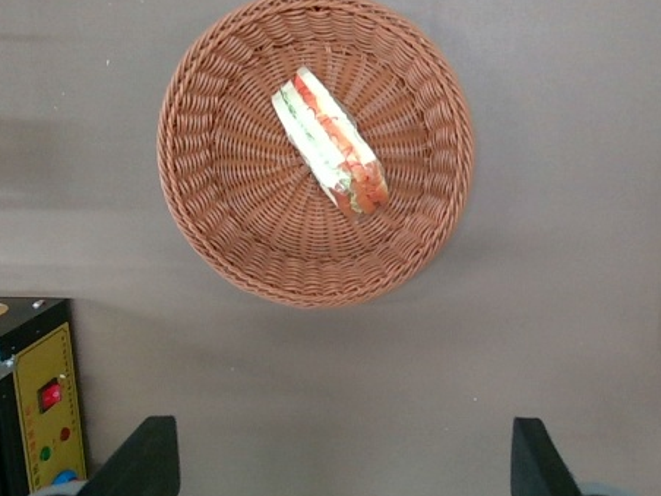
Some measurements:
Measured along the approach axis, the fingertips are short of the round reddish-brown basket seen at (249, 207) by 0.428 meters.
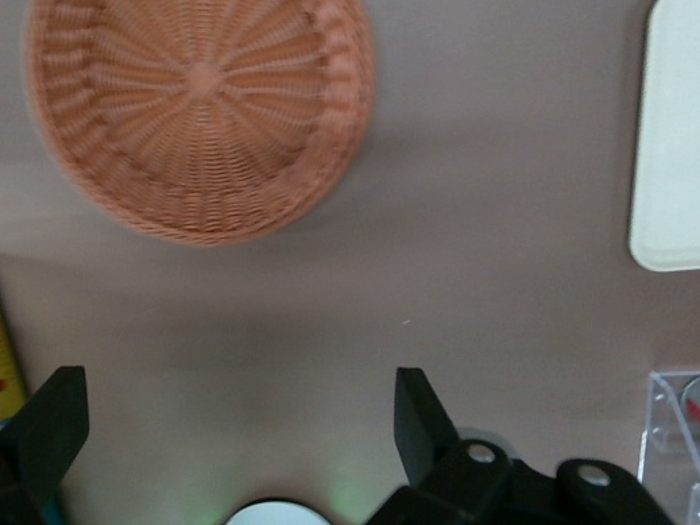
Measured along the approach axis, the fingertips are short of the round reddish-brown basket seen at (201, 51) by 0.341 meters.
